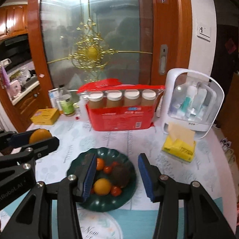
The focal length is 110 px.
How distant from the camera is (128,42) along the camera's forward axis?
0.459 metres

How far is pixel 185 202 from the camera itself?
59 mm

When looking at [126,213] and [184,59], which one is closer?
[126,213]

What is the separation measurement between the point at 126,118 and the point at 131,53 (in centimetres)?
33.1

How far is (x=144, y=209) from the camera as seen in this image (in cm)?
25.8

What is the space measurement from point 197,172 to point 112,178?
0.334 metres

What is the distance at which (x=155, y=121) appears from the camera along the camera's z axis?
565mm

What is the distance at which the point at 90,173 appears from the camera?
87 millimetres

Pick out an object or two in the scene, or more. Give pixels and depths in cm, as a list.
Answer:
- white dispenser (192,103): 42.9 cm
- yellow tissue pack (179,147): 36.7 cm
- round table (209,165): 34.0 cm
- dark green plate (122,200): 27.0 cm

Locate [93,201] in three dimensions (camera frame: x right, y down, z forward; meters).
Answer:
(-0.082, 0.254, 0.275)

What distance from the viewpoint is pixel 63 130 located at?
0.532 m

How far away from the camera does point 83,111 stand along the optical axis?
22.15 inches

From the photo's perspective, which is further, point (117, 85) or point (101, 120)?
point (101, 120)

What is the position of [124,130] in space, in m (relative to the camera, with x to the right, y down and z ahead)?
(0.025, 0.053, 0.524)

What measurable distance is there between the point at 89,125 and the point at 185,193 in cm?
53.7

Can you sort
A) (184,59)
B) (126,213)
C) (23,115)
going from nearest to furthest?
(126,213) < (184,59) < (23,115)

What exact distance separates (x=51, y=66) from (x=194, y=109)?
793 mm

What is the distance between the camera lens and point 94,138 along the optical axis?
0.491 meters
